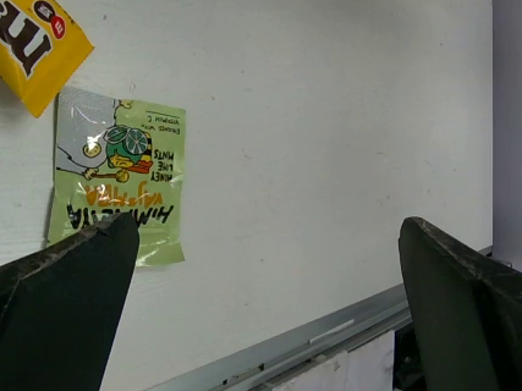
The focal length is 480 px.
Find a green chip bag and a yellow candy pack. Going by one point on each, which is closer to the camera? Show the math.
Green chip bag: pixel (119, 148), depth ≈ 29.7 cm
Yellow candy pack: pixel (14, 23), depth ≈ 23.5 cm
Compare the depths: 23.5 < 29.7
Closer to the camera: yellow candy pack
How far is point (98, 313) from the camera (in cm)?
12.1
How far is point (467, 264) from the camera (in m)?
0.100
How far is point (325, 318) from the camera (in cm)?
46.9
